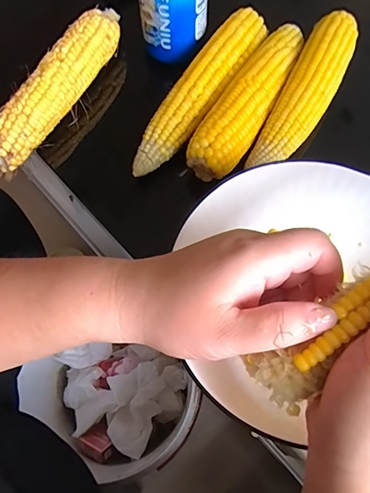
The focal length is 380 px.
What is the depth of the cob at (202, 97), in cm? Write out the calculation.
Edges: (256, 12), (133, 176)
Actual size ≈ 19.2 cm
Apparent size = √((256 − 133)² + (176 − 12)²) = 205 px
Depth = focal length × actual size / apparent size = 380 × 19.2 / 205 = 35.6 cm
